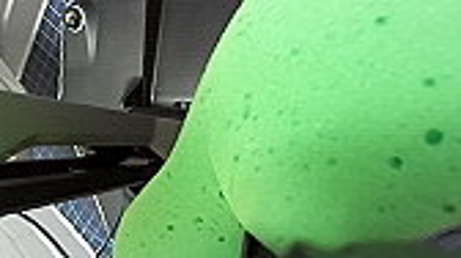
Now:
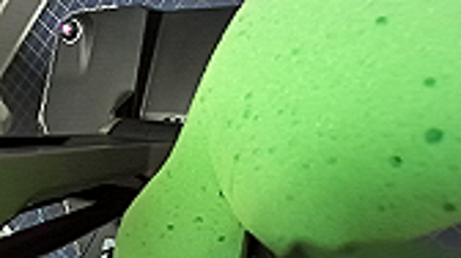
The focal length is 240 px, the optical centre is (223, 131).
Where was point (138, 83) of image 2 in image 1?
[145, 70]
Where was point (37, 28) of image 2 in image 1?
[48, 15]
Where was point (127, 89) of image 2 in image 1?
[135, 75]
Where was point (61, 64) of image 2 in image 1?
[71, 54]
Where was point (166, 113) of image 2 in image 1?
[176, 97]
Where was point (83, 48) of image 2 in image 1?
[88, 35]
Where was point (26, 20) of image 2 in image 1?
[37, 6]
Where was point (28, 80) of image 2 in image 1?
[49, 69]
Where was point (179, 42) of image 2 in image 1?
[184, 22]
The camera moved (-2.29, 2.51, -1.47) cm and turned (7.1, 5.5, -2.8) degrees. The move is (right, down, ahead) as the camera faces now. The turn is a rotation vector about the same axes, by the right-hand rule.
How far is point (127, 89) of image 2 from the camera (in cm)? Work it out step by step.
In image 1: (135, 75)
Lens distortion: small
Without the rotation = (135, 75) rotated by (-7.1, -5.5, 2.8) degrees = (112, 99)
Shift in x = 112 - 127 = -15 px
Pixels from centre = 112 - 223 = -111 px
Depth = (focal length * move right - pixels from centre * move ahead) / shift = (240 * (-2.29) - (-111) * (-1.47)) / (-15) = (-549.6 - 163.17) / (-15) = -712.77 / (-15) = 47.5 cm
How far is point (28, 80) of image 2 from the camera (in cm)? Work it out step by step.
In image 1: (49, 69)
Lens distortion: small
Without the rotation = (49, 69) rotated by (-7.1, -5.5, 2.8) degrees = (19, 87)
Shift in x = 19 - 28 = -9 px, too small to triangulate
Depth by eye ≈ 93.3 cm
